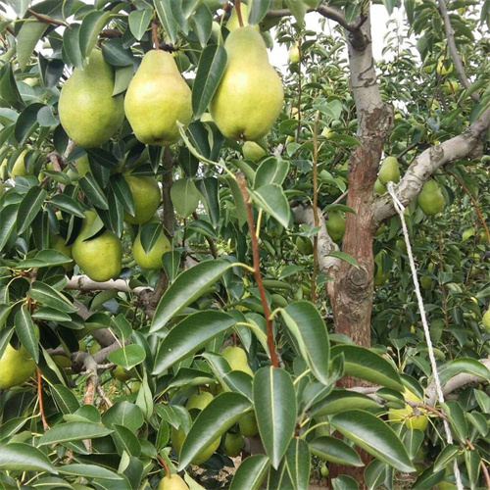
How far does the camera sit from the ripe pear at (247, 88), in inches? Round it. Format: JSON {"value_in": 31}
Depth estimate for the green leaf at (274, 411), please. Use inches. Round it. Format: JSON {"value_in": 26}
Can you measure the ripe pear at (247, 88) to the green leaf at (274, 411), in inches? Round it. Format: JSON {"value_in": 12}
